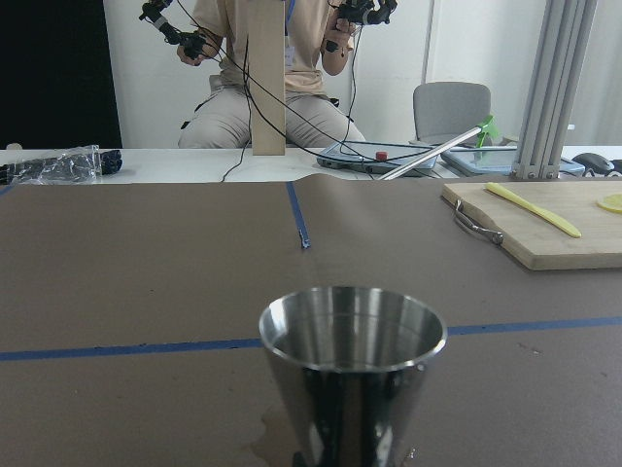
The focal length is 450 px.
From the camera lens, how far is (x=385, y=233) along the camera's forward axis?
518 mm

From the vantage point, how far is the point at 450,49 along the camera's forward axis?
8.334ft

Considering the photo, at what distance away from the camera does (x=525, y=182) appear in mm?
697

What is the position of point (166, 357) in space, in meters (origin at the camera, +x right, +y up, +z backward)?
(-0.100, -0.084, -0.314)

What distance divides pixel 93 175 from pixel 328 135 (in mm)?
783

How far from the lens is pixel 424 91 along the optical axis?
2138 mm

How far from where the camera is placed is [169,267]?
436mm

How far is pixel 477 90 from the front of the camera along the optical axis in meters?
2.239

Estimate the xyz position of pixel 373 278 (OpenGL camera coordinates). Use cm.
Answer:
(5.8, -4.0, -42.1)

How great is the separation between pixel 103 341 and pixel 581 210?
0.543 metres

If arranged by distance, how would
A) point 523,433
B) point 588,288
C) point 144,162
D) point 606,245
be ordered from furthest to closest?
1. point 144,162
2. point 606,245
3. point 588,288
4. point 523,433

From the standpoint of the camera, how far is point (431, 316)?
0.222 metres

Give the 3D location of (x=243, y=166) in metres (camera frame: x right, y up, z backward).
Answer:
(-0.176, 0.178, -1.167)

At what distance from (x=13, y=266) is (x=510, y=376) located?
0.442 m

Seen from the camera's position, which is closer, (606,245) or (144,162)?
(606,245)

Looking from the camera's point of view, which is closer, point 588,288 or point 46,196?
point 588,288

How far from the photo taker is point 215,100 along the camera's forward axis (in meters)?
1.533

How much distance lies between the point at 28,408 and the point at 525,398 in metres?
0.303

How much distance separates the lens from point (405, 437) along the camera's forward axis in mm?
254

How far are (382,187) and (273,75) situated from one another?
0.668m

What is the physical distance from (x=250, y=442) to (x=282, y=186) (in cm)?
47.0

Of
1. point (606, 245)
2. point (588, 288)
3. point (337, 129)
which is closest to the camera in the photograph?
point (588, 288)
